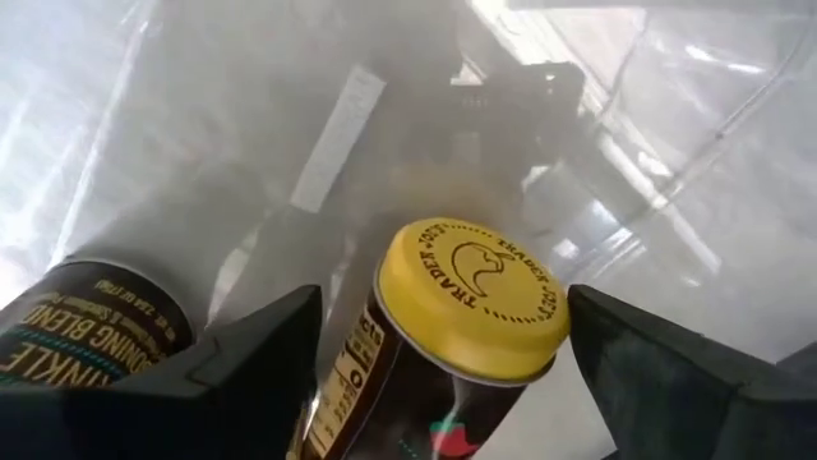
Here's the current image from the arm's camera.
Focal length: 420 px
[request] In the image, which direction should the dark-labelled jar near <89, 332> be nudged to increase its distance from the yellow lid near <472, 300>, left or right?
A: left
B: right
[reply] A: left
[request] After a pan to centre the dark-labelled jar near <89, 332> that goes twice as far as needed, on which side of centre does the dark-labelled jar near <89, 332> end up, left or right?
A: right
B: left
[reply] A: right
